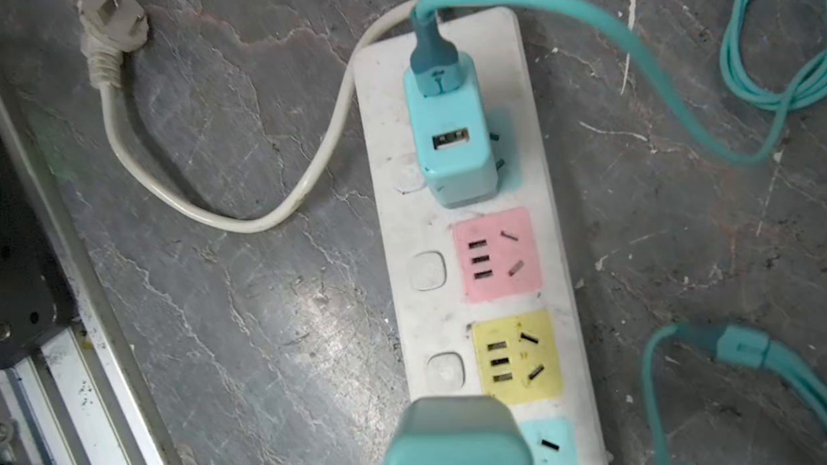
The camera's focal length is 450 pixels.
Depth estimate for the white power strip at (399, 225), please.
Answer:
0.198 meters
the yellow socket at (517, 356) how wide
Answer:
0.033 meters
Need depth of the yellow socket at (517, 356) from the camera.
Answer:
0.188 meters
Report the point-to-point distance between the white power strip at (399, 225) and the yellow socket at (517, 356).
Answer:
0.074 meters
